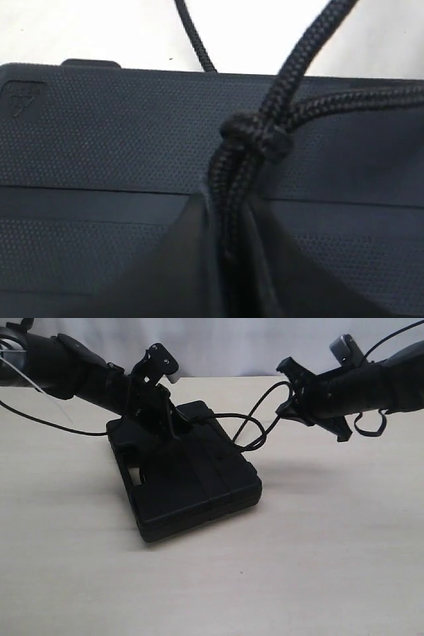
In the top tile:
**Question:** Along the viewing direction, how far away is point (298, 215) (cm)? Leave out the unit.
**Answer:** 13.0

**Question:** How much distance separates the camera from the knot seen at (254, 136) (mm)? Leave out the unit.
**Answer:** 108

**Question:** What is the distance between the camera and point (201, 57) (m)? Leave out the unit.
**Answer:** 0.243

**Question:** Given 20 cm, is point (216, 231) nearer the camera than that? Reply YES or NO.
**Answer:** YES

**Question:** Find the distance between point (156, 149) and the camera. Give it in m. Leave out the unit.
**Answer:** 0.140

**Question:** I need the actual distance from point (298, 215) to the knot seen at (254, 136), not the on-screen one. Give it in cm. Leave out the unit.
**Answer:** 3.6

